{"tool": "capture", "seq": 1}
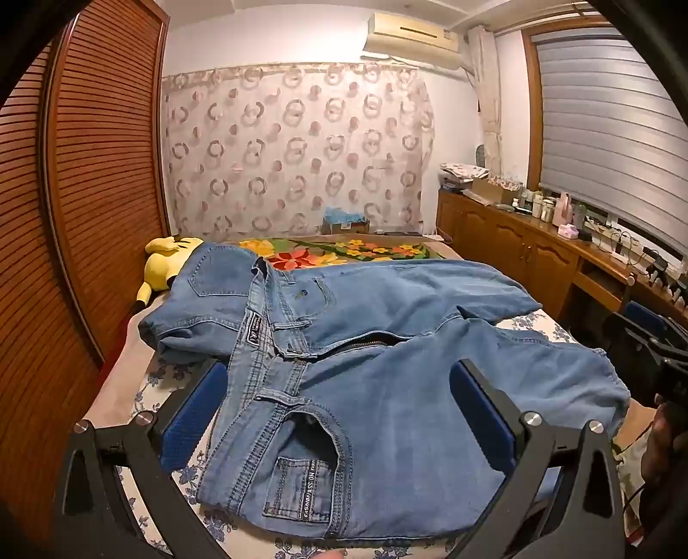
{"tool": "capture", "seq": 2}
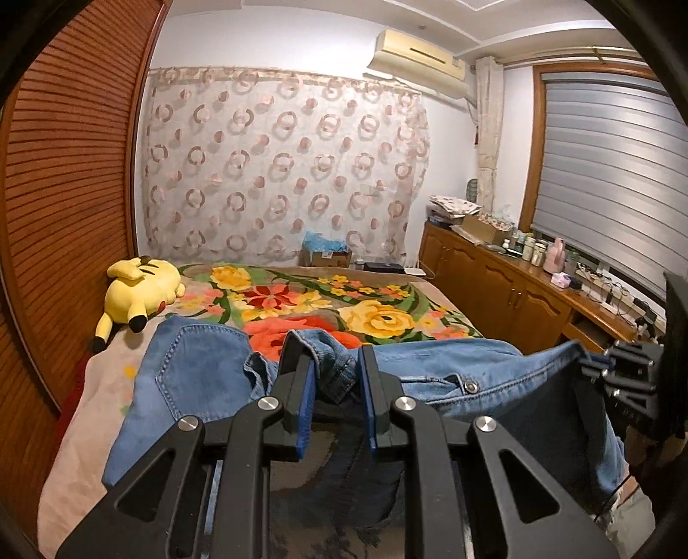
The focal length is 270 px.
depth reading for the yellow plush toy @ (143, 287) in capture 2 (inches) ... 26.9
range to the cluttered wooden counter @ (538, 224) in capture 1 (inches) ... 51.1
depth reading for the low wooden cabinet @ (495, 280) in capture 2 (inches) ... 59.7
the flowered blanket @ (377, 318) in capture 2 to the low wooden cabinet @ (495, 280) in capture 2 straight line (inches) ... 39.7
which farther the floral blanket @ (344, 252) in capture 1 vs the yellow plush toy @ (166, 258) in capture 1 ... floral blanket
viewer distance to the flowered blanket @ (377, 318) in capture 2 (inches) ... 40.1
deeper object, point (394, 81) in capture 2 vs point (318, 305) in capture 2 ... point (394, 81) in capture 2
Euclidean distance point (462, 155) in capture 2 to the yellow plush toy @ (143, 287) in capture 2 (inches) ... 97.0
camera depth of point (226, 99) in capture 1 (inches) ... 59.8
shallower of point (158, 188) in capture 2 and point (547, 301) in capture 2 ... point (547, 301) in capture 2
